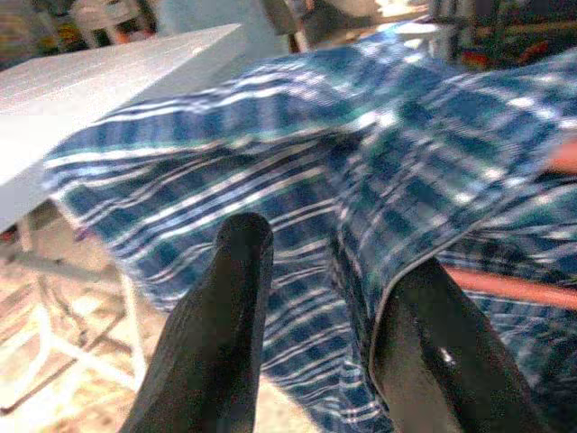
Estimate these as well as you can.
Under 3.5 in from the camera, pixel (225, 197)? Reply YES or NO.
NO
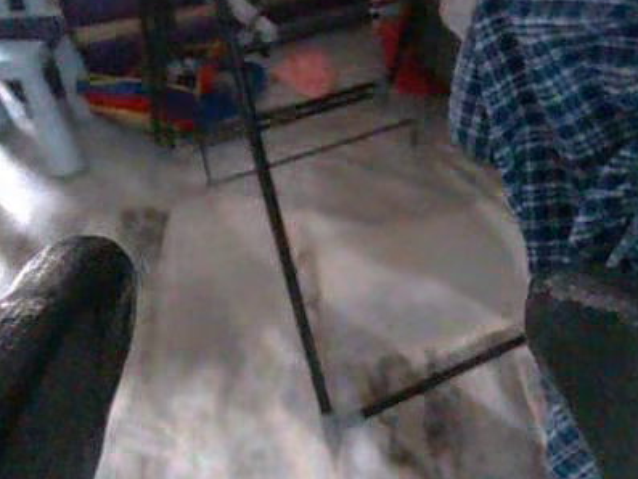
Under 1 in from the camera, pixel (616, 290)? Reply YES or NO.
NO
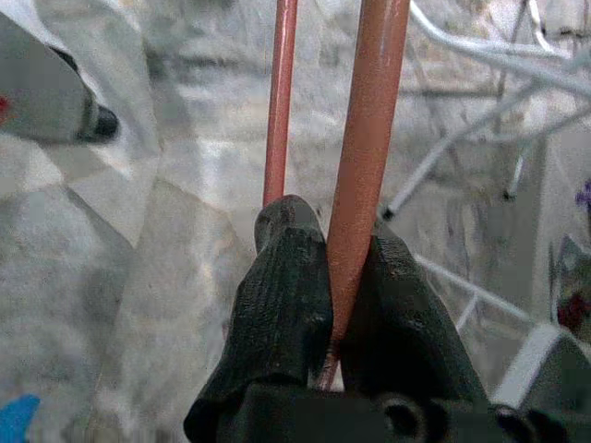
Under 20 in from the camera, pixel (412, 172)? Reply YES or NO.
NO
